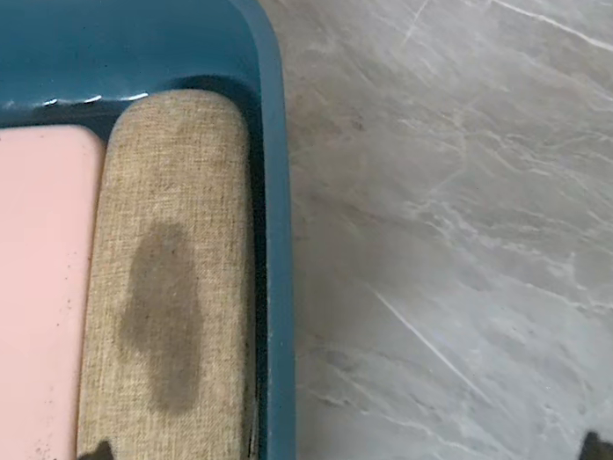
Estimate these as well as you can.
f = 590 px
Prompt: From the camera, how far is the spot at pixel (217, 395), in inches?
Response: Approximately 8.6 in.

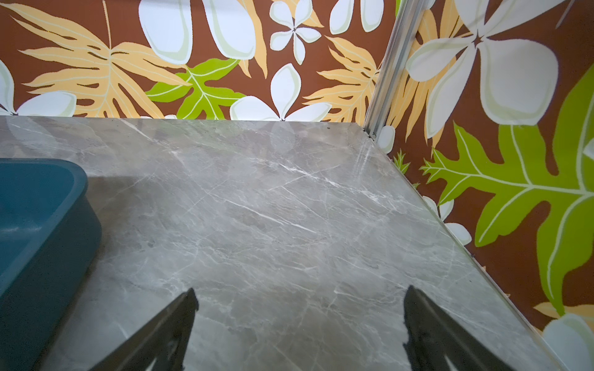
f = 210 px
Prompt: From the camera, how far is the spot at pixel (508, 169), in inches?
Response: Approximately 10.2 in.

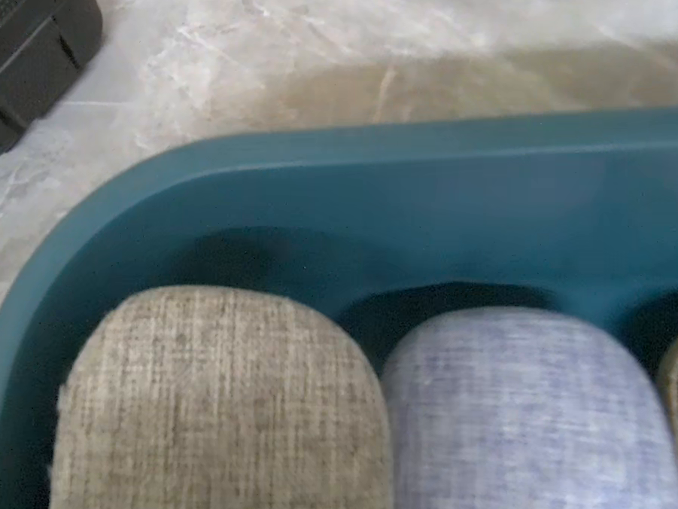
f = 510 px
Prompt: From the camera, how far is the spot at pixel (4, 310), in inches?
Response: Approximately 3.4 in.

